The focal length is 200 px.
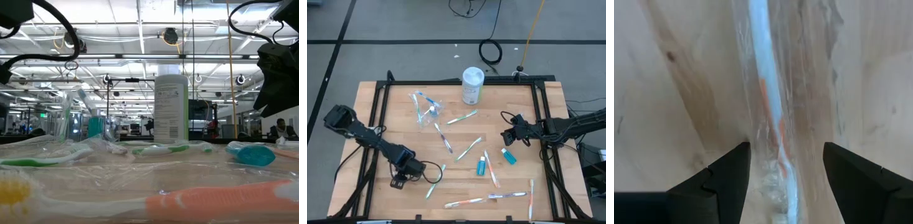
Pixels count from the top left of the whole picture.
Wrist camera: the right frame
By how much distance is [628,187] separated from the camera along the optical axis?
10.1cm

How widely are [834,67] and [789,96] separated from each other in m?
0.03

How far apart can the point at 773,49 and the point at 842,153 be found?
2.18 inches

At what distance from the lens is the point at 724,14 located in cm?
8.0

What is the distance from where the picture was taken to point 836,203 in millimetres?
157

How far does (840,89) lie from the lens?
0.11m

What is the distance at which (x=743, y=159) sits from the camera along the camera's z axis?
0.291 ft

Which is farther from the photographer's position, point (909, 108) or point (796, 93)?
point (909, 108)

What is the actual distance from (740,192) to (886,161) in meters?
0.12

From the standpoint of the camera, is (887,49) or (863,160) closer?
(863,160)

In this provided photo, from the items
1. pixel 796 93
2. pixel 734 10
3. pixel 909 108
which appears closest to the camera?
pixel 734 10

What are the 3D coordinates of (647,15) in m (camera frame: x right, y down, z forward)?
(-0.042, -0.035, 0.074)

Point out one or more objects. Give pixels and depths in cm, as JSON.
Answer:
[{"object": "wrapped toothbrush", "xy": [767, 93], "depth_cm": 10.1}]

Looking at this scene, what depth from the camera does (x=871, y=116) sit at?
0.417 feet

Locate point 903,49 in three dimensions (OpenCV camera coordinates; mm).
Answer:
(79, -36, 111)

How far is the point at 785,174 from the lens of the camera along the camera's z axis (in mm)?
130

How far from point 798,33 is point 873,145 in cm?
9.8

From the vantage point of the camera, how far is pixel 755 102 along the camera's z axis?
10.0cm
